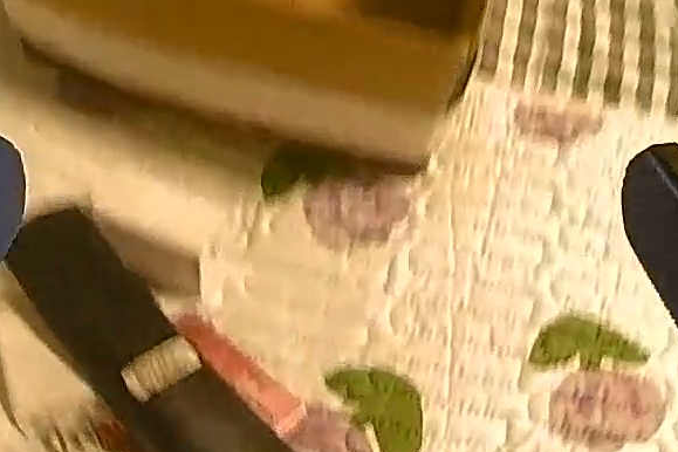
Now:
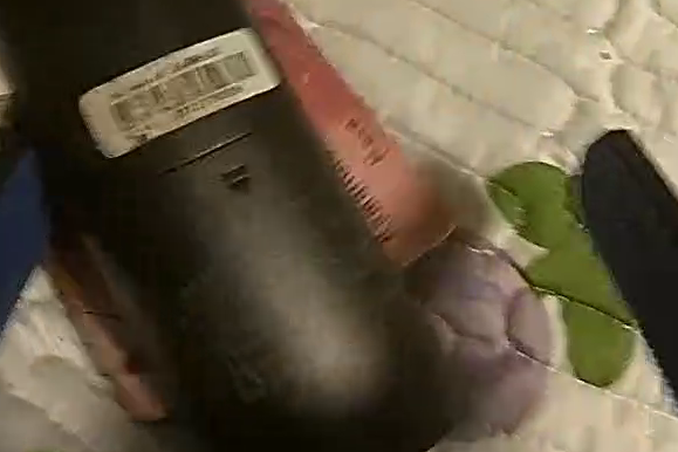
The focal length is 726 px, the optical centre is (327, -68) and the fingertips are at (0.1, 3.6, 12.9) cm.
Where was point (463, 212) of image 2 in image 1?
[313, 398]
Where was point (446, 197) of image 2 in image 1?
[303, 393]
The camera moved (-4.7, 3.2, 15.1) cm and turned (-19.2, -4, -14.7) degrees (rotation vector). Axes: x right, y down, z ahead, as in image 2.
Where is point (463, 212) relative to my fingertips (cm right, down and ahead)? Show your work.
Match in image 1: (313, 398)
Lens distortion: too large to triangulate
Depth ≈ 12.8 cm
Right of the camera ≈ 2.6 cm
Down from the camera ≈ 5.3 cm
Offset = (right, down, depth) − fingertips = (2.6, 5.3, 12.8) − (0.1, 3.6, 12.9) = (2.5, 1.7, -0.1) cm
Would the fingertips close on that exact spot? maybe
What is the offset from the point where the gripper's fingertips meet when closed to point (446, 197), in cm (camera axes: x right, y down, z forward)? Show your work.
Match in image 1: (303, 393)
Lens distortion: too large to triangulate
Depth ≈ 13.0 cm
Right of the camera ≈ 2.3 cm
Down from the camera ≈ 5.0 cm
Offset = (right, down, depth) − fingertips = (2.3, 5.0, 13.0) − (0.1, 3.6, 12.9) = (2.2, 1.4, 0.1) cm
Would the fingertips close on that exact spot? maybe
